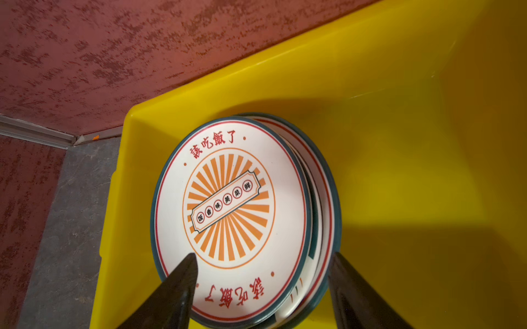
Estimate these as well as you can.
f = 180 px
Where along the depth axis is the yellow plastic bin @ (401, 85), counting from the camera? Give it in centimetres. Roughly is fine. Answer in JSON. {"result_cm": 19}
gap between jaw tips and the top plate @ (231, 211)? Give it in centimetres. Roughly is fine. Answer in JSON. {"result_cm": 9}
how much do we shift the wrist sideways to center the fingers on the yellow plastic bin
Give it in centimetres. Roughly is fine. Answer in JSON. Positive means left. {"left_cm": -15}
